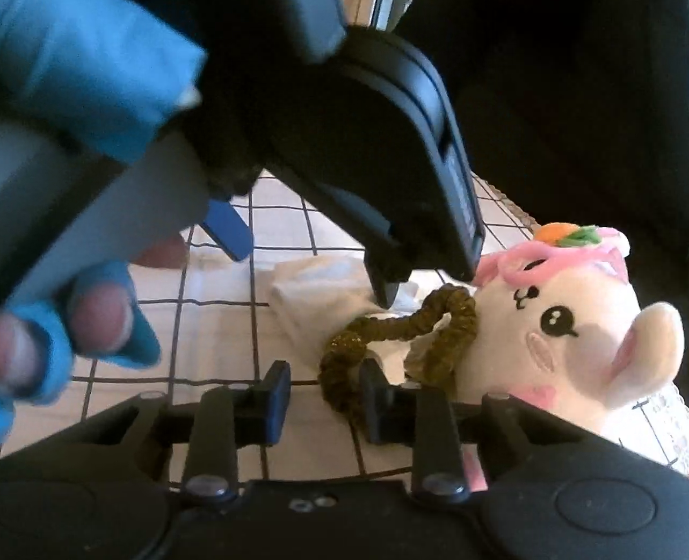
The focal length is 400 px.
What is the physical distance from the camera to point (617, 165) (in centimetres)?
34.8

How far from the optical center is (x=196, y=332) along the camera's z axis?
187 mm

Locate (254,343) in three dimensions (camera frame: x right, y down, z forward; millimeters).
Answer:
(-44, 31, 190)

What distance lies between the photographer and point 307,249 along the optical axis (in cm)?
25.6

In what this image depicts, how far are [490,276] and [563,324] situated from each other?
46 mm

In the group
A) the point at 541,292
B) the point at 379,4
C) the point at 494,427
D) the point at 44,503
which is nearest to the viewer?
the point at 44,503

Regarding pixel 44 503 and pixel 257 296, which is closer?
pixel 44 503

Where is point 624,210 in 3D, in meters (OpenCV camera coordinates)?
(0.315, -0.076, 0.363)

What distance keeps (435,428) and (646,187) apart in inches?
17.46

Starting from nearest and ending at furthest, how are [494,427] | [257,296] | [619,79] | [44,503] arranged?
[44,503]
[494,427]
[257,296]
[619,79]

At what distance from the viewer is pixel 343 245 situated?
266 mm

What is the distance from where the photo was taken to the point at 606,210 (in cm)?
36.6

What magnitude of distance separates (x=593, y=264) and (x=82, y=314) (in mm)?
153

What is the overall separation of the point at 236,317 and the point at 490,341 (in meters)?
0.125

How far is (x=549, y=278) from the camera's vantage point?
0.426 ft

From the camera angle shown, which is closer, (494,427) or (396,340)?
(494,427)

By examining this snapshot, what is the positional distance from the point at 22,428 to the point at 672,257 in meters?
0.605

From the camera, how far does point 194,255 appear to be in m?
0.227

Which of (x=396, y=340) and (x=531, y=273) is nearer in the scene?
(x=531, y=273)

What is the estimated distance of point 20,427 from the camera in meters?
0.118

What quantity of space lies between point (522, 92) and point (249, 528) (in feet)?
1.549

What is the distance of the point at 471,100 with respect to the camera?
1.379 ft

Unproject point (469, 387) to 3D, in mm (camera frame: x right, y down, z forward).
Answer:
(46, 40, 139)
